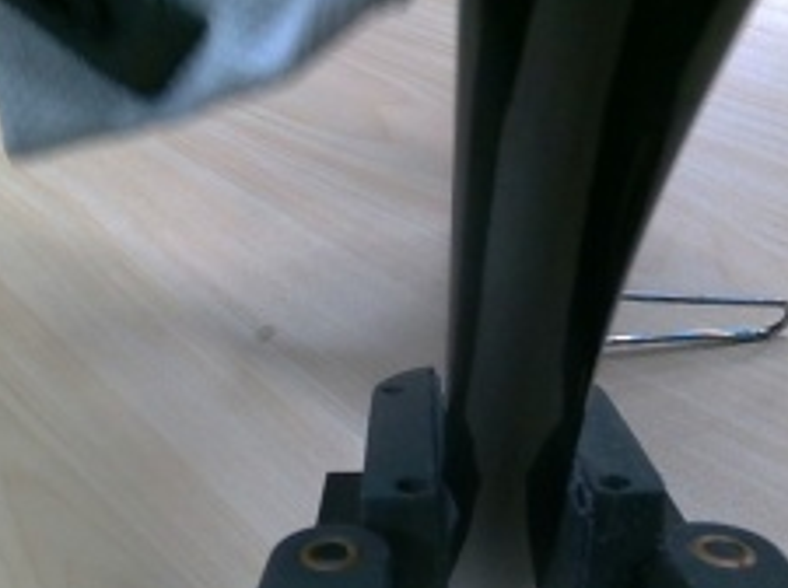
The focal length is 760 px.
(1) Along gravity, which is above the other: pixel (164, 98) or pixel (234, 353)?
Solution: pixel (164, 98)
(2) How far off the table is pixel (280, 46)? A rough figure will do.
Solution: about 82 millimeters
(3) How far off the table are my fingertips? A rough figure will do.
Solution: about 66 millimeters
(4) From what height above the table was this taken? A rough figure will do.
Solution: about 160 millimeters
